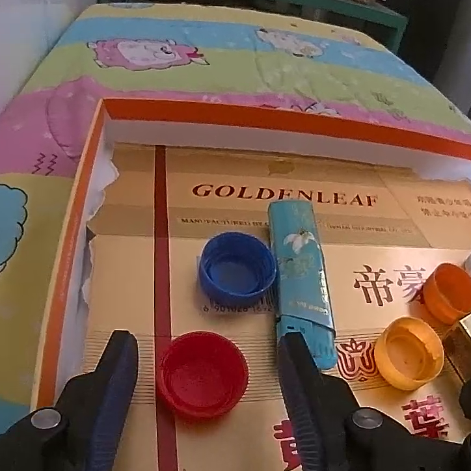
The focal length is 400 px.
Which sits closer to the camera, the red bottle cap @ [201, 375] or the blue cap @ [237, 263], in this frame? the red bottle cap
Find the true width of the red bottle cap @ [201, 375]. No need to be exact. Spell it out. one inch
